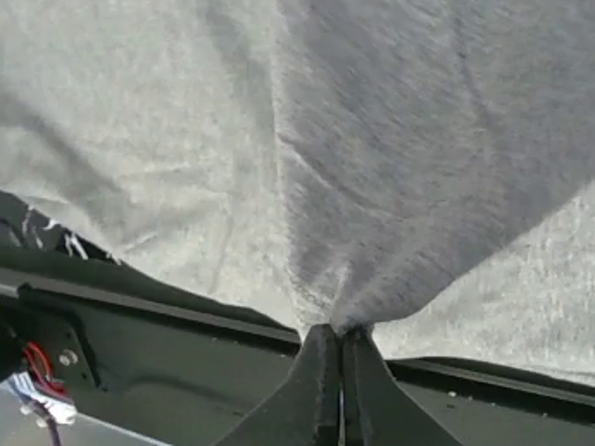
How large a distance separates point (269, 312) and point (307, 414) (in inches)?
12.27

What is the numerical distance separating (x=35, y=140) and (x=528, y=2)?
0.338 m

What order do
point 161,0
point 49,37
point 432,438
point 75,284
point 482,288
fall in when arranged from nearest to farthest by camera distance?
point 432,438 < point 482,288 < point 161,0 < point 49,37 < point 75,284

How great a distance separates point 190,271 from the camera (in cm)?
42.6

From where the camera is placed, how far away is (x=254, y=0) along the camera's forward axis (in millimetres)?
312

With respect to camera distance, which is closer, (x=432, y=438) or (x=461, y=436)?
(x=432, y=438)

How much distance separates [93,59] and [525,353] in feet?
0.916

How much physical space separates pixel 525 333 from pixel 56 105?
30.5cm

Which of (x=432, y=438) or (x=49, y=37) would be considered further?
(x=49, y=37)

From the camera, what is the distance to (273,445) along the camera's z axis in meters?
0.082

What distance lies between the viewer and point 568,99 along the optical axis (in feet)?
0.757

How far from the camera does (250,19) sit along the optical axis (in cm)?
31.8

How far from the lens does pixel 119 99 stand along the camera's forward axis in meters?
0.391

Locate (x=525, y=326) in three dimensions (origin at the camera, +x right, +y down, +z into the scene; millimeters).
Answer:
(107, 49, 308)

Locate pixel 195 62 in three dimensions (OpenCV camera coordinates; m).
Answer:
(-0.050, -0.080, 0.347)

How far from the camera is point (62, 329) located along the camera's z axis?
53.0 centimetres

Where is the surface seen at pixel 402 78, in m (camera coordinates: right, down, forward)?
(0.037, -0.050, 0.234)

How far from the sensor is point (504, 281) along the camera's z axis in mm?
304

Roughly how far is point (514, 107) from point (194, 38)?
0.173 meters

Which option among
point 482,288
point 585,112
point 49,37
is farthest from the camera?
point 49,37

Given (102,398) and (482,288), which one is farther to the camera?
(102,398)

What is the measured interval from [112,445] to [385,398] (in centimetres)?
55.0

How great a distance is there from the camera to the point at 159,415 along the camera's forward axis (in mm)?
523
